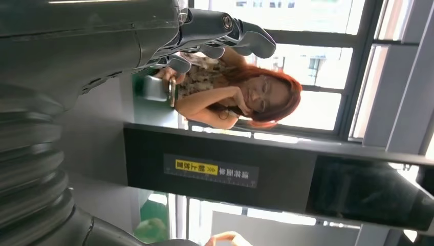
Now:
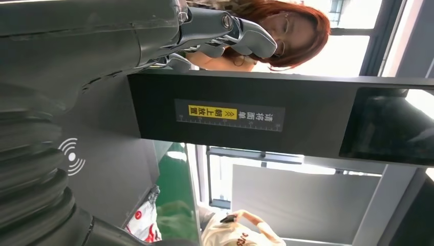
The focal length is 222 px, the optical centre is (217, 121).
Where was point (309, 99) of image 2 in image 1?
[279, 161]
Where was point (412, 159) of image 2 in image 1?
[365, 217]
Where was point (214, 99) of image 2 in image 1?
[198, 155]
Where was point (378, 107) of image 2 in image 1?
[335, 172]
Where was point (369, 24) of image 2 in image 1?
[340, 83]
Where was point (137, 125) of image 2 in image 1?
[126, 173]
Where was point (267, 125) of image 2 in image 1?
[243, 182]
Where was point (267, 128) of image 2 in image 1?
[244, 184]
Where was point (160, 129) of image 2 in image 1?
[147, 179]
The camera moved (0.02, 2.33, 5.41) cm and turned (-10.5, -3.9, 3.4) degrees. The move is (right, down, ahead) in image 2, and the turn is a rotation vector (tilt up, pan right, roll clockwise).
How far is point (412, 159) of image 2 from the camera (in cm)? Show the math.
Same point in image 1: (365, 217)
Lens distortion: small
With the camera's turn undone = (365, 217) rotated by (10.5, 3.9, -3.4) degrees = (383, 166)
Shift in x = 383 − 412 = -29 px
Pixels from centre = 383 − 217 = 166 px
Depth = (focal length × move right − pixels from centre × move ahead) ÷ shift = (222 × 0.02 − 166 × 5.41) ÷ (-29) = (4.44 − 898.06) ÷ (-29) = -893.62 ÷ (-29) = 30.8 cm
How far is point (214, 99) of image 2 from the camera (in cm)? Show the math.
Same point in image 1: (198, 155)
Lens distortion: small
With the camera's turn undone = (198, 155) rotated by (10.5, 3.9, -3.4) degrees = (214, 115)
Shift in y = 115 − 99 = 16 px
Pixels from centre = 115 − 121 = -6 px
Depth = (focal length × move down − pixels from centre × move ahead) ÷ shift = (222 × 2.33 − (-6) × 5.41) ÷ 16 = (517.26 − (-32.46)) ÷ 16 = 549.72 ÷ 16 = 34.4 cm
